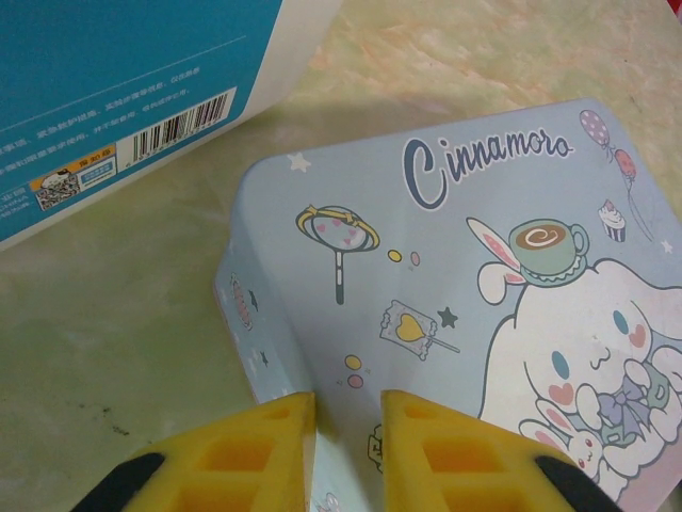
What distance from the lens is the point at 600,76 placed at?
1.168 feet

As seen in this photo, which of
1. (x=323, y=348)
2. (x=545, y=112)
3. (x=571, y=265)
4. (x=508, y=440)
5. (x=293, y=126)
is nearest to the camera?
(x=508, y=440)

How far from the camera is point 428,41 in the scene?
27.7 centimetres

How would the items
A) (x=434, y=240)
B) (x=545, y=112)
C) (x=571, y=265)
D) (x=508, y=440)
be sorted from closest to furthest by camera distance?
(x=508, y=440)
(x=434, y=240)
(x=571, y=265)
(x=545, y=112)

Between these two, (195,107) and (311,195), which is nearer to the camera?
(311,195)

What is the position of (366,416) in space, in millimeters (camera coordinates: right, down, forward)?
(6, 36, 94)

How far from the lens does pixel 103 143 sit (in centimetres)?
12.1

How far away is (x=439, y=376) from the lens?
106 millimetres

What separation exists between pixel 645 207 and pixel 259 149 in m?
0.168

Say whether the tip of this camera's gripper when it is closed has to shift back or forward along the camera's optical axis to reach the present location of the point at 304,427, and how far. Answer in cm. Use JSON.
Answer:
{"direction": "back", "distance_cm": 1.8}

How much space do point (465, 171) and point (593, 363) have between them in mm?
72

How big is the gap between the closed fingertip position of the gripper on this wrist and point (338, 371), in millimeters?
4

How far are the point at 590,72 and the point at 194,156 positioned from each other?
34.3 cm

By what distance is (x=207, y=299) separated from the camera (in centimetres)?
16.2

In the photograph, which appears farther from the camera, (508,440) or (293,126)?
(293,126)

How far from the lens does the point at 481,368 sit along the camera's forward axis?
11.1 centimetres

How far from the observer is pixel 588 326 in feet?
0.442

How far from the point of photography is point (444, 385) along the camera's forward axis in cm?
10.5

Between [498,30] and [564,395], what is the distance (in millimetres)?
294

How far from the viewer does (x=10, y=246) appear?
13.4cm

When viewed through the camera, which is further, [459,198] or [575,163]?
[575,163]

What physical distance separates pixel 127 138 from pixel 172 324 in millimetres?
67

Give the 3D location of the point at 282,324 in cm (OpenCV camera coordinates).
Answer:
(-1.4, 1.7, 10.1)

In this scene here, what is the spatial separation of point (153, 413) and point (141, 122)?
0.313ft

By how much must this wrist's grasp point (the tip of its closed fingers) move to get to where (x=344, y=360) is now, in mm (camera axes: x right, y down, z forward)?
(0, -5, 3)

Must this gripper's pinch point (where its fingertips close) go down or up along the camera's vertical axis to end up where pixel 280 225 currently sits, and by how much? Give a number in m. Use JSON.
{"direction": "up", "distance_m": 0.037}

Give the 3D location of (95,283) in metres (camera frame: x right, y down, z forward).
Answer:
(-0.088, 0.010, 0.148)
